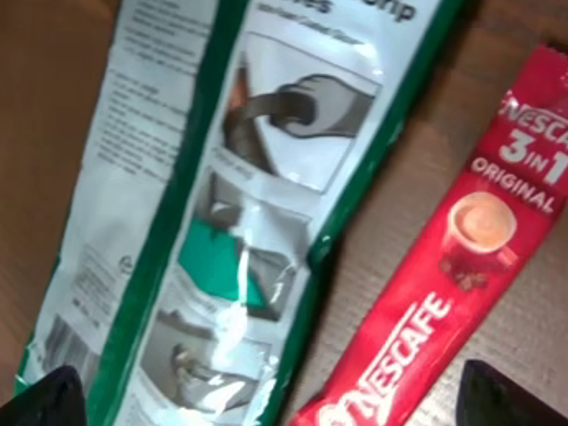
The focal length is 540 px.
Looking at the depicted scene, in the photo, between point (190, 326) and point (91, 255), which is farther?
point (91, 255)

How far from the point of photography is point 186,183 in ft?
0.65

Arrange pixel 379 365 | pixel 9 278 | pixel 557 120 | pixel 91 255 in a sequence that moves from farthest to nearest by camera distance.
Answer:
pixel 9 278, pixel 91 255, pixel 379 365, pixel 557 120

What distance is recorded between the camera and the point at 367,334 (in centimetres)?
17.5

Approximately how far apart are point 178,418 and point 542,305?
13.2 cm

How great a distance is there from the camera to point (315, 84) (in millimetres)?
164

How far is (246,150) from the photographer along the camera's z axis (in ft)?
0.57

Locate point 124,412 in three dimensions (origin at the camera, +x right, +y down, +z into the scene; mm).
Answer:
(-66, 82, 216)

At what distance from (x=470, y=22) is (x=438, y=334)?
96 mm

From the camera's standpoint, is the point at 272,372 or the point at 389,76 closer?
the point at 389,76

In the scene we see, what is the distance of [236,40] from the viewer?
0.589ft

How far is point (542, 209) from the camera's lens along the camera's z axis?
0.15m

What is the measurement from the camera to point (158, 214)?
0.21 m

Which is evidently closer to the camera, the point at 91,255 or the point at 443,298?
the point at 443,298

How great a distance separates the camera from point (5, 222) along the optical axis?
0.28 meters

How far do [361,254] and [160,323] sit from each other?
3.12 inches

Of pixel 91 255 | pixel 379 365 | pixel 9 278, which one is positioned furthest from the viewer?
pixel 9 278

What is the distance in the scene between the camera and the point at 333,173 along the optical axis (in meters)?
0.16

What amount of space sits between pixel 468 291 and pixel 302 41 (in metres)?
0.09

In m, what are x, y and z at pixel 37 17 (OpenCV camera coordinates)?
(-0.124, -0.098, 0.262)

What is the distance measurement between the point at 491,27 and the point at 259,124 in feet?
0.25

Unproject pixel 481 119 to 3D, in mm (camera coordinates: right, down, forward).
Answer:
(60, -29, 166)

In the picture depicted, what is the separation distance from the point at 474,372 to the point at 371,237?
97 mm
